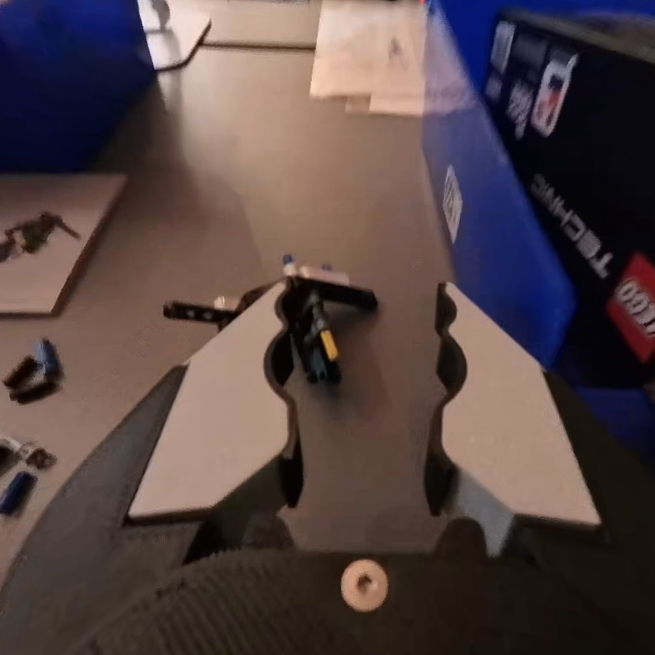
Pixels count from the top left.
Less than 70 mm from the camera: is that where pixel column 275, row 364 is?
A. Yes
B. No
B. No
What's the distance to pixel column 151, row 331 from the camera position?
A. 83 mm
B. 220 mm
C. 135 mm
B. 220 mm
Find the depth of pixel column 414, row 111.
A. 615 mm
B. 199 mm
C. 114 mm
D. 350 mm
D. 350 mm
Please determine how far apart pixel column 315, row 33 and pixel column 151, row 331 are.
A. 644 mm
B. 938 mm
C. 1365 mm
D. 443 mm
D. 443 mm
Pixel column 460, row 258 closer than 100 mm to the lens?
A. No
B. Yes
A. No
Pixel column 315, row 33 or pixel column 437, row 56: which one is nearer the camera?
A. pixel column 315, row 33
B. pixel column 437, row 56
B. pixel column 437, row 56
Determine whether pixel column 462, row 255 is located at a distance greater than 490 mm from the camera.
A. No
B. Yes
A. No
